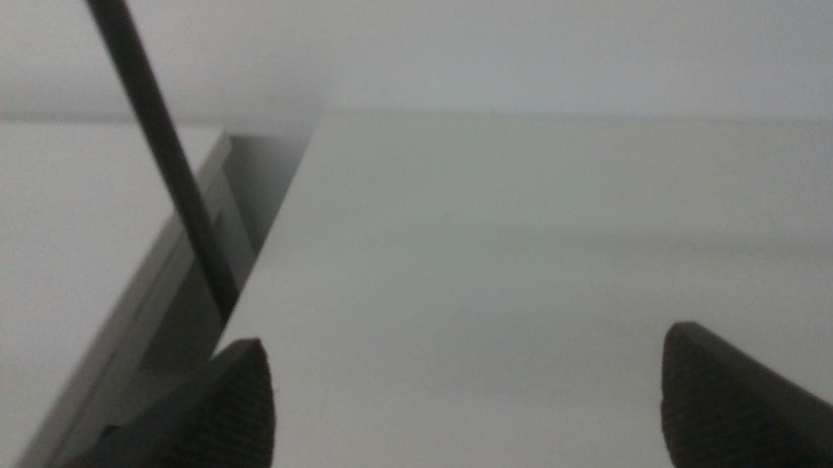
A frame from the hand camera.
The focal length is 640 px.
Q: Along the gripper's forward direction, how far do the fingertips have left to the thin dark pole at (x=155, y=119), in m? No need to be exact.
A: Approx. 0.27 m.
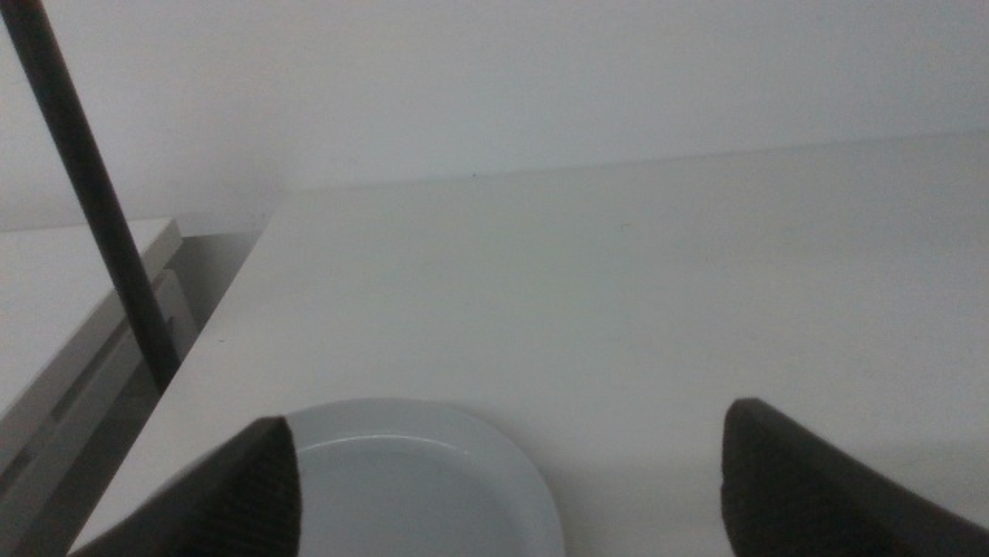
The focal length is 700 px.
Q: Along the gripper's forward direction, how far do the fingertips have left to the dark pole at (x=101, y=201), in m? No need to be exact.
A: Approx. 0.28 m.
